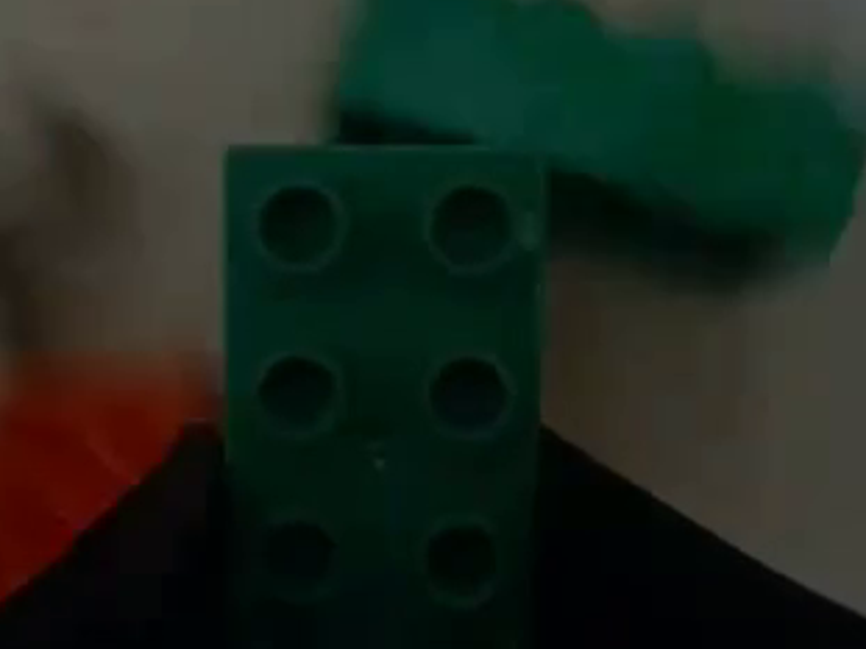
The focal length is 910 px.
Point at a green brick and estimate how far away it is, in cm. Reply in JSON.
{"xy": [385, 235], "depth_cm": 8.7}
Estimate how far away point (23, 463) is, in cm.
12.6
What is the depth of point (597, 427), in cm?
13.9
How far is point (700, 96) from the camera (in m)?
0.107
